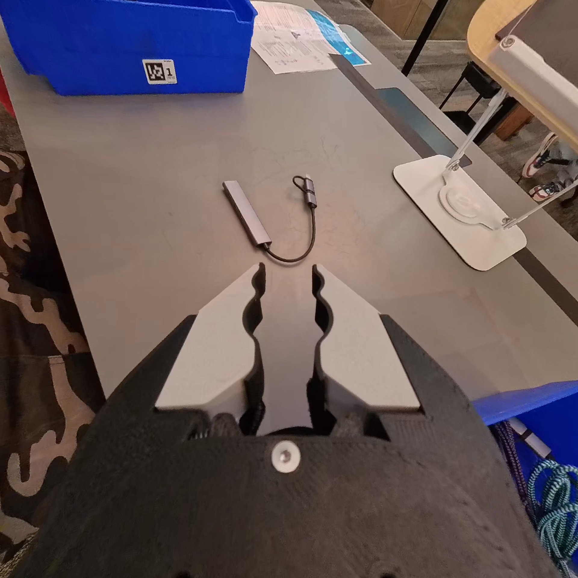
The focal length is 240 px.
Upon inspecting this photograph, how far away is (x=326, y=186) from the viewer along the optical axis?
0.373 metres

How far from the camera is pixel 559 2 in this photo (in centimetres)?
26.4

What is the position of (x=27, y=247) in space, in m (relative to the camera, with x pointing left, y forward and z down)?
(0.311, 0.288, -0.050)

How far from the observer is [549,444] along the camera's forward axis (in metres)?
0.254

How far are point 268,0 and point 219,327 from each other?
92.8 centimetres

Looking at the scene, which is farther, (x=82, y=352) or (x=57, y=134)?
(x=57, y=134)

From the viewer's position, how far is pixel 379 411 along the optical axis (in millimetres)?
62

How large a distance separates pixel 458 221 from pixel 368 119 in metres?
0.268

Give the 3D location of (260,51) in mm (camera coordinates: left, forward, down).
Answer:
(58, 493, -483)

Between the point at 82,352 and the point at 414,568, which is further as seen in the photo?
the point at 82,352

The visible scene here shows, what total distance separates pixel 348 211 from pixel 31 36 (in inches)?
16.53

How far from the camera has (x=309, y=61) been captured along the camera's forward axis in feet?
1.706

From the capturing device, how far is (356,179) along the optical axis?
1.297 ft

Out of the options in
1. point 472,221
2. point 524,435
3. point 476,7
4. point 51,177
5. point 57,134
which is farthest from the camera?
point 476,7

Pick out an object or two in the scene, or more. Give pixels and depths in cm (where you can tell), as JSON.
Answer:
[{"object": "grey table", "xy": [156, 187], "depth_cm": 30.4}, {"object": "blue bin", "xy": [131, 47], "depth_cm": 31.2}, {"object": "teal cable", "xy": [553, 506]}, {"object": "grey USB hub", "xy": [245, 214], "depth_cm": 30.6}]

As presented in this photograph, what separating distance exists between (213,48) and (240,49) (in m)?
0.041

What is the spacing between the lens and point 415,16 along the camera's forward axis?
236.2 centimetres

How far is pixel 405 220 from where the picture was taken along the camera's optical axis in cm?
38.0
